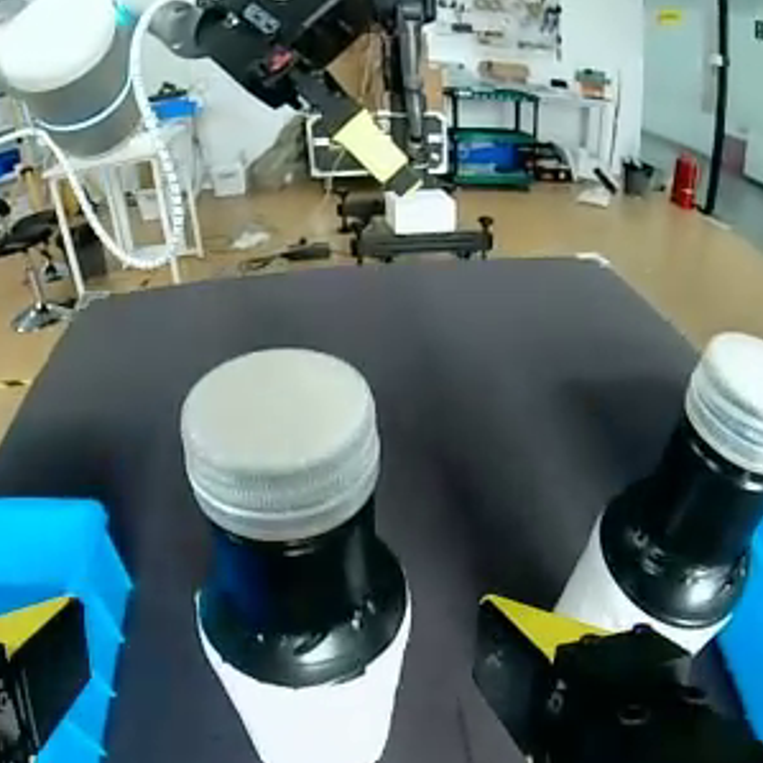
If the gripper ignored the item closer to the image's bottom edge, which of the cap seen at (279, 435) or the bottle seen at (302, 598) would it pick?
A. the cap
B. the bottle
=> A. the cap
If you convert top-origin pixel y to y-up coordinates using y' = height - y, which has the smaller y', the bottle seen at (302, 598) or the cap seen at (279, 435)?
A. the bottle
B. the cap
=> A. the bottle
